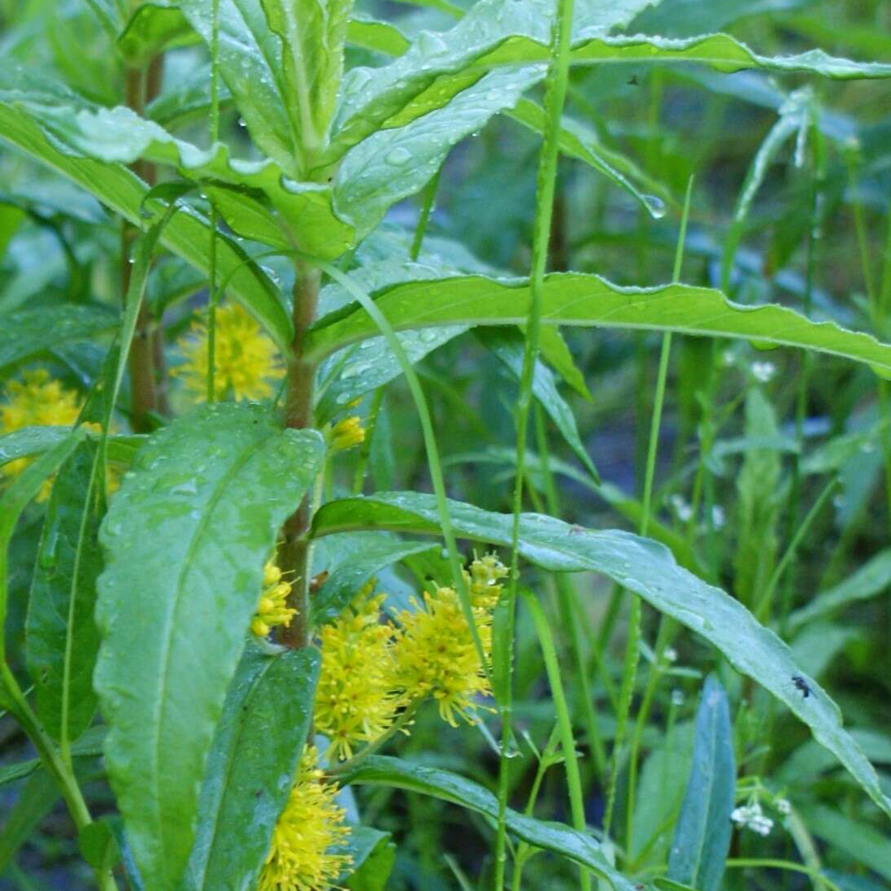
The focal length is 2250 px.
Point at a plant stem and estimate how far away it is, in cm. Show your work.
Pixel: (298, 423)
Edges: (295, 646), (302, 259)
Apparent size = sqrt((302 - 295)^2 + (646 - 259)^2) = 387 px
Actual size ≈ 5.2 cm
Distance from the camera = focal length * actual size / apparent size = 2250 * 5.2 / 387 = 30.2 cm
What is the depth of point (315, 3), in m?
0.281
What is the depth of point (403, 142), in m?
0.297
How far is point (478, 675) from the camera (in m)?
0.301
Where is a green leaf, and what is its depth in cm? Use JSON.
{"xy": [654, 591], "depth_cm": 28.3}
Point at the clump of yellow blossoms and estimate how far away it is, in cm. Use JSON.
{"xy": [305, 846], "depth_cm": 28.7}
